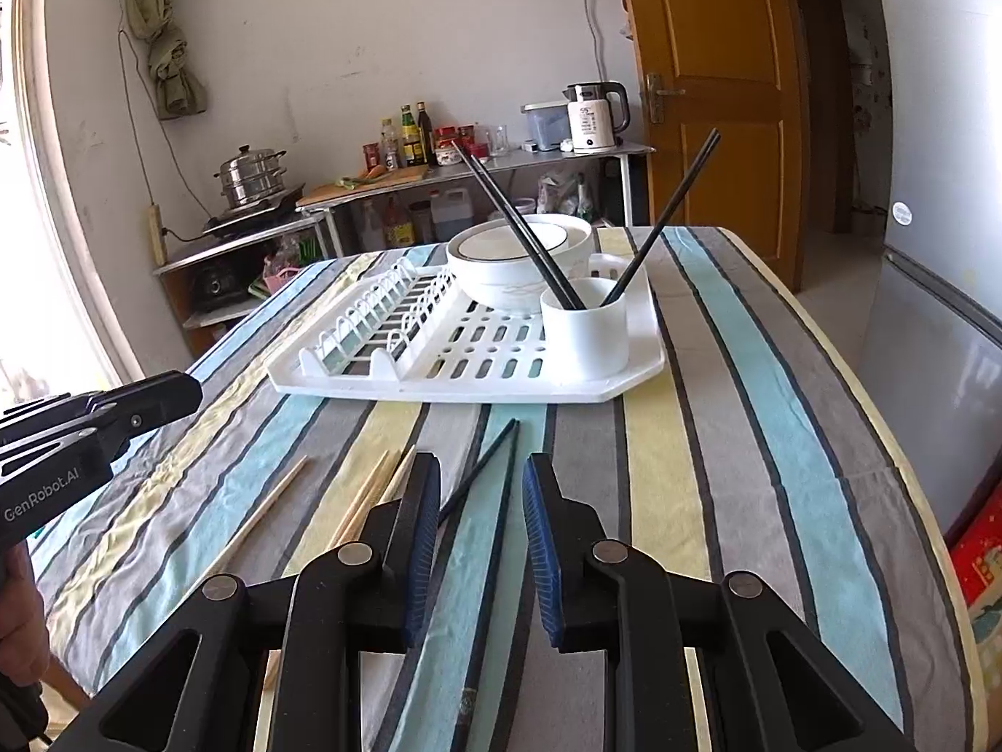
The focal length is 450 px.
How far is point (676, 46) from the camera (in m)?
1.183
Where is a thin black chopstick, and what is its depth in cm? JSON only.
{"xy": [636, 265], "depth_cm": 32.0}
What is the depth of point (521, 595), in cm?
21.2
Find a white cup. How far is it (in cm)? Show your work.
Pixel: (588, 344)
Edge pixels: (544, 332), (626, 328)
Size in pixels = √((626 − 544)² + (332 − 328)²) = 82 px
True size ≈ 6.4 cm
Depth = focal length × true size ÷ size in pixels = 450 × 6.4 ÷ 82 = 35.1 cm
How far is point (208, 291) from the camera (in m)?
1.558
